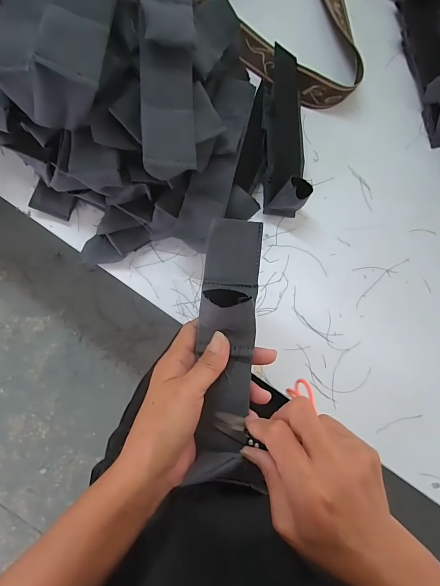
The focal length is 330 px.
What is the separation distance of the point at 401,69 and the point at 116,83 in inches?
15.24

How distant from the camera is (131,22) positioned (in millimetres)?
289

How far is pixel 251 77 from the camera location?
0.42 metres

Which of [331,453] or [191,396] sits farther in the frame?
[191,396]

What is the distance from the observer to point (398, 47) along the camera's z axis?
0.44 m

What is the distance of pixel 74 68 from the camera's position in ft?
0.81

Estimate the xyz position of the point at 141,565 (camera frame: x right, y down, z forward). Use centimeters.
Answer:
(-5.2, 18.2, 21.9)

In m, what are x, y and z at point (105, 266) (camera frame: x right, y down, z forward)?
(-0.133, -0.031, 0.383)

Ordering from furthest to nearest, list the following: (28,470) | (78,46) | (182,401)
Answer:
1. (28,470)
2. (78,46)
3. (182,401)

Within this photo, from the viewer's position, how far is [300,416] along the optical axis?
8.01 inches

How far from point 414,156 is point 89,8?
40.0 cm

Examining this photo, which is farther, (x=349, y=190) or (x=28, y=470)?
(x=28, y=470)

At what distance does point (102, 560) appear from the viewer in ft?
0.70

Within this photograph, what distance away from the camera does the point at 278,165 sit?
380 millimetres

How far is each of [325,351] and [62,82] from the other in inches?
14.41

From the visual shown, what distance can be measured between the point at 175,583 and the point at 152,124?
0.33m

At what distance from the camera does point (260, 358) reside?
0.27 meters

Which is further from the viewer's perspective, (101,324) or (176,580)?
(101,324)

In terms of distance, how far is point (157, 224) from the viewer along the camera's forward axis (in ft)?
1.21

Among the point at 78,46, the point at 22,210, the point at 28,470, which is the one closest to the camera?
the point at 78,46

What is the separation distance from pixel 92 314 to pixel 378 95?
1.03 metres

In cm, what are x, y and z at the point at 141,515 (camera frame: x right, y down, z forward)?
(-5.2, 14.8, 21.9)
